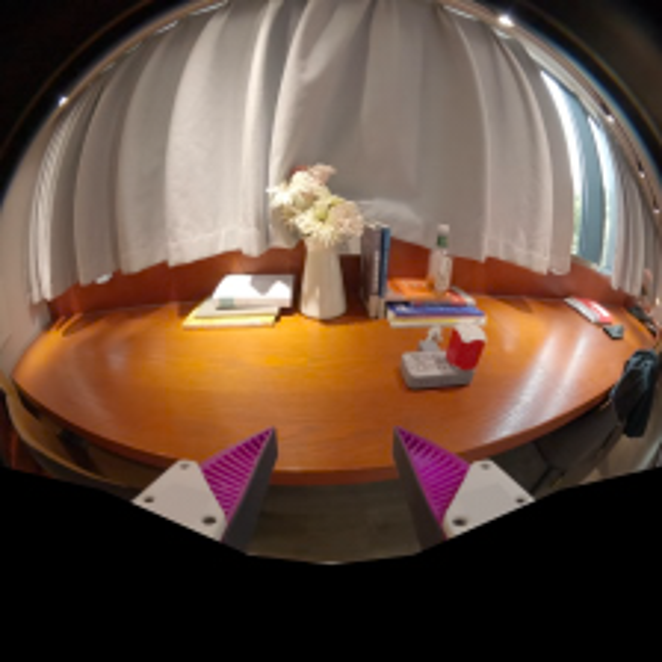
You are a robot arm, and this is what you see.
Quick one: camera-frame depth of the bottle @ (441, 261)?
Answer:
64.4cm
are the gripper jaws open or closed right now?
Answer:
open
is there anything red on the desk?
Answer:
Yes, there's a red and white item on the grey object near the front of the desk.
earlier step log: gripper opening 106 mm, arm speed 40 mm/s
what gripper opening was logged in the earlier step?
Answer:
The logged gripper opening was 106 mm.
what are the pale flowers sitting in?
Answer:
a white vase
